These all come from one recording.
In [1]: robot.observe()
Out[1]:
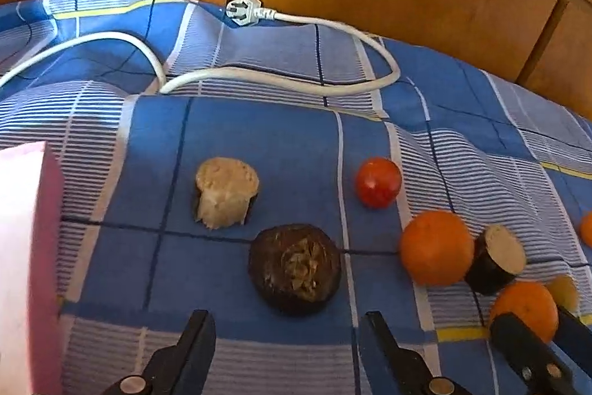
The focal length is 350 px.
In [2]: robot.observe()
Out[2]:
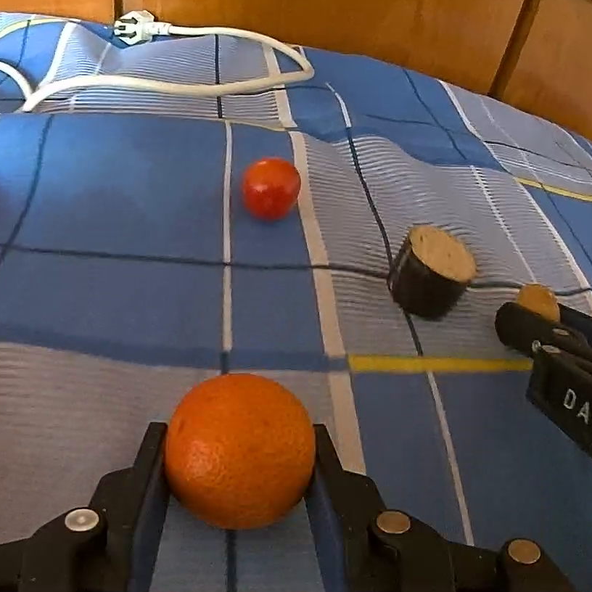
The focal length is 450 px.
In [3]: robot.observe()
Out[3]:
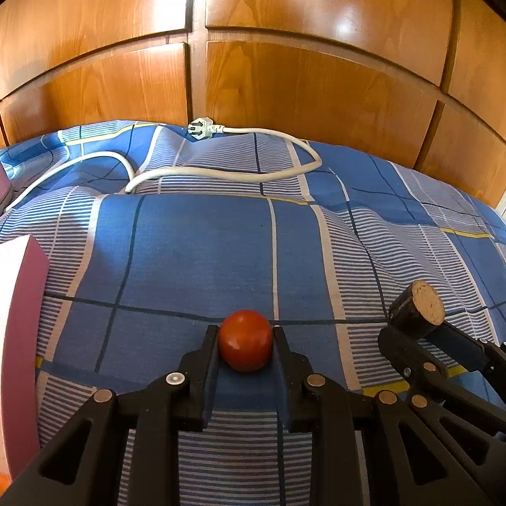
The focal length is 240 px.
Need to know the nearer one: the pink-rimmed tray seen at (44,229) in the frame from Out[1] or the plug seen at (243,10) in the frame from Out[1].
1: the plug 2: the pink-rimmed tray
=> 2
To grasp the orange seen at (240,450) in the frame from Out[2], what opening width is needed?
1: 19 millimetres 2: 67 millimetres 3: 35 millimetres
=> 3
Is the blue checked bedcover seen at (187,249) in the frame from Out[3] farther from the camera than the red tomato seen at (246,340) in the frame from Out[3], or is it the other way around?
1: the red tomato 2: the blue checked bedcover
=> 2
